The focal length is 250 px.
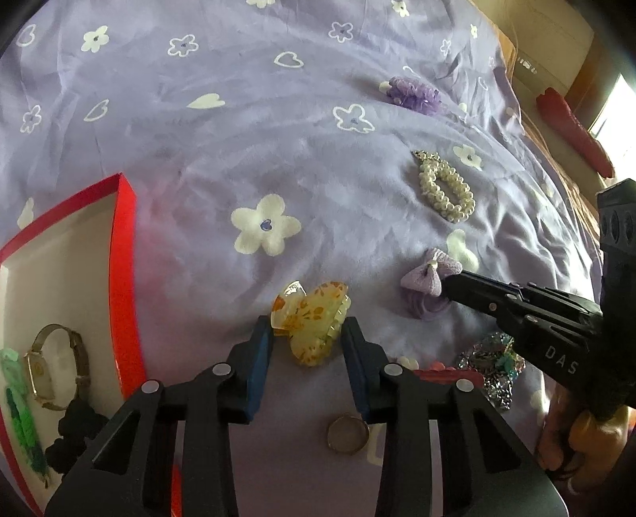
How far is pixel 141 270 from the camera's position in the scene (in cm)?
12.6

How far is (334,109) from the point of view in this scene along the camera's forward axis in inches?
8.10

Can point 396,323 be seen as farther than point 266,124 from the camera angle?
No

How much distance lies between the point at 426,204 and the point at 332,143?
89 millimetres

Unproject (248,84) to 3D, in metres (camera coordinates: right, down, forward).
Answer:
(-0.061, -0.188, 0.206)

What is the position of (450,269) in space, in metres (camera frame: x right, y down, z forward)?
(0.092, 0.005, 0.138)

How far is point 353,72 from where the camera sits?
256 mm

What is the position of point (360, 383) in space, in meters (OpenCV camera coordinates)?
(0.018, 0.041, 0.075)

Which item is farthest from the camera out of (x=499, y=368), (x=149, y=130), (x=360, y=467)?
(x=149, y=130)

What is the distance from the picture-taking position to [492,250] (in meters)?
0.17

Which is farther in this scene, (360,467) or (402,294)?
(402,294)

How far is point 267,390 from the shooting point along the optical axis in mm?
109

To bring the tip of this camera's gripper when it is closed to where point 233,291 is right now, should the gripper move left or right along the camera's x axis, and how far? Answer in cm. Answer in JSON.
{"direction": "left", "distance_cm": 3.9}

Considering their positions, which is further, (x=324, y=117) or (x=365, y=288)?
(x=324, y=117)

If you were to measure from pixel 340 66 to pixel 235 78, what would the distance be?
0.15 meters

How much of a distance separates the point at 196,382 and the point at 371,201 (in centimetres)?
14.8

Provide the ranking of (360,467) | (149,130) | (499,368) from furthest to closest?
1. (149,130)
2. (499,368)
3. (360,467)

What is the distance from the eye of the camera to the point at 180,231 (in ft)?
0.46

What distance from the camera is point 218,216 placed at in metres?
0.15

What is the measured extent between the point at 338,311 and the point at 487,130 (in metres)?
0.56

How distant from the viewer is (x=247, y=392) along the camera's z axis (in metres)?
0.07

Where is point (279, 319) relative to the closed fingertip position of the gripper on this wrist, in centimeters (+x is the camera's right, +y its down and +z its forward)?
(-1.2, -1.0, -2.6)

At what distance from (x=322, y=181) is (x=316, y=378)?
125mm

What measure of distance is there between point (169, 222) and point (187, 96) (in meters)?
0.15

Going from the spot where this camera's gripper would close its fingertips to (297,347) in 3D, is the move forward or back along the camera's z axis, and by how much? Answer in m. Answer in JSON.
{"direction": "back", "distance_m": 0.025}

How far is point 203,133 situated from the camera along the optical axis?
6.60 inches

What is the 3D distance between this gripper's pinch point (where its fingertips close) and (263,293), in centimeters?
2.9
